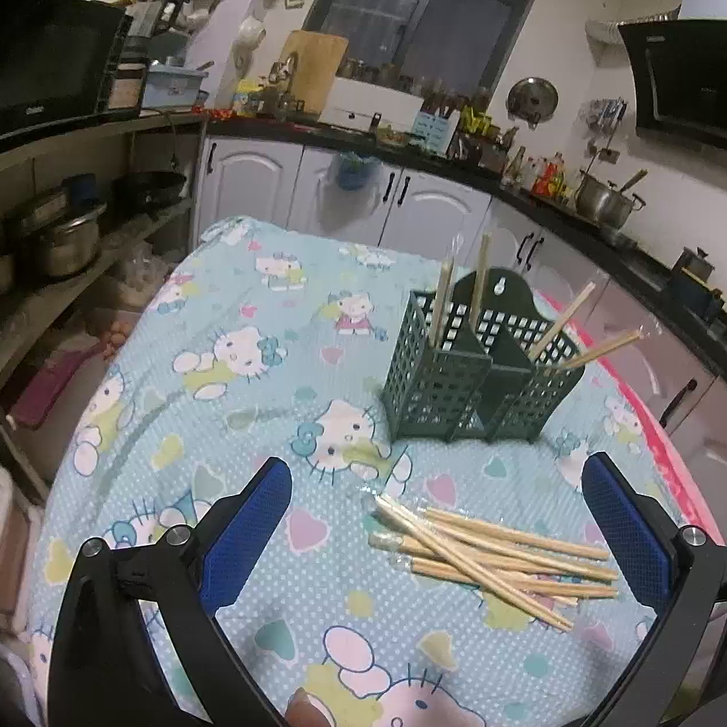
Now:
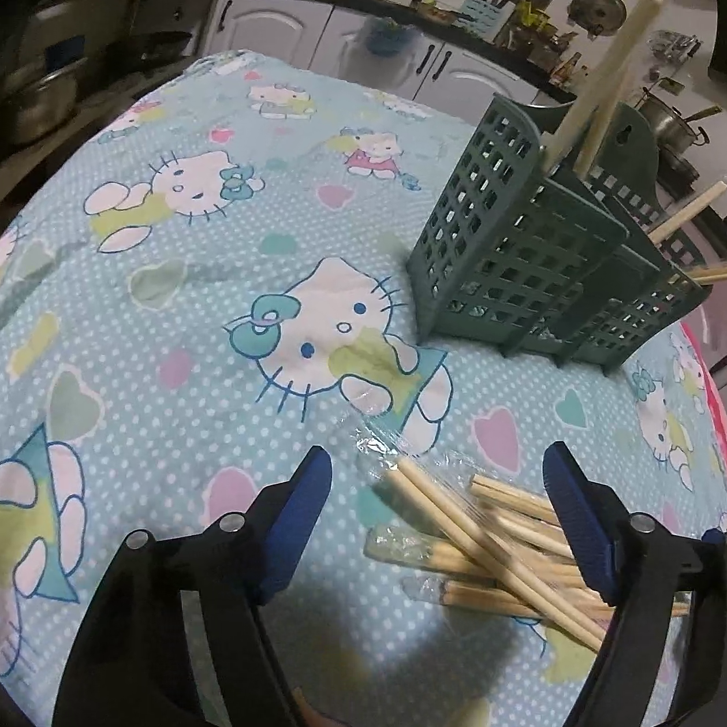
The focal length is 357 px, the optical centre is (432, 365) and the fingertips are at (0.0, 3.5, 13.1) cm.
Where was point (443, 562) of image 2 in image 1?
[410, 547]
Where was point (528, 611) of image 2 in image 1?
[468, 580]
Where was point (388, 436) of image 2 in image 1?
[377, 490]
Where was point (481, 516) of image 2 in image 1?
[431, 527]
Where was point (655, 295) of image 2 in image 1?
[538, 385]
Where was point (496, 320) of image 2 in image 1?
[435, 422]
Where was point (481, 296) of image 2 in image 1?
[420, 411]
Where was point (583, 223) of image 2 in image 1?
[464, 363]
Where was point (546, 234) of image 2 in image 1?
[445, 374]
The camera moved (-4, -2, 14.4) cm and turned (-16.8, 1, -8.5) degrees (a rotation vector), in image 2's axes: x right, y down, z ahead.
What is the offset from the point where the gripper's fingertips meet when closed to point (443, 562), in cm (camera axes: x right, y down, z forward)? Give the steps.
Same point in image 1: (410, 547)
Lens distortion: large, but it mostly cancels out here
Corrected for the turn = (410, 547) rotated by (16.8, -1, 8.5) degrees = (389, 425)
Parallax in y = 425 - 562 = -137 px
Pixels from centre = 425 - 365 = 60 px
Depth = (focal length * move down - pixels from centre * move ahead) / parallax = (357 * (-2) - 60 * 14.4) / (-137) = (-714 - 864) / (-137) = -1578 / (-137) = 11.5 cm
Right of the camera ~ 0.4 cm
Down from the camera ~ 7.1 cm
From the fingertips = (right, down, depth) - fingertips = (0.4, 7.1, 11.5) - (0.0, 3.5, 13.1) = (0.4, 3.6, -1.6) cm
If I closed now, would that point be between the fingertips? no
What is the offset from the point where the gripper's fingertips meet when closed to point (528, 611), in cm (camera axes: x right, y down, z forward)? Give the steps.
Same point in image 1: (468, 580)
Lens distortion: large, but it mostly cancels out here
Corrected for the turn = (468, 580) rotated by (16.8, -1, 8.5) degrees = (437, 458)
Parallax in y = 458 - 611 = -153 px
Pixels from centre = 458 - 365 = 93 px
Depth = (focal length * move down - pixels from centre * move ahead) / parallax = (357 * (-2) - 93 * 14.4) / (-153) = (-714 - 1339.2) / (-153) = -2053.2 / (-153) = 13.4 cm
Right of the camera ~ 4.5 cm
Down from the camera ~ 11.6 cm
From the fingertips = (right, down, depth) - fingertips = (4.5, 11.6, 13.4) - (0.0, 3.5, 13.1) = (4.5, 8.1, 0.3) cm
If I closed now, would that point be between the fingertips? no
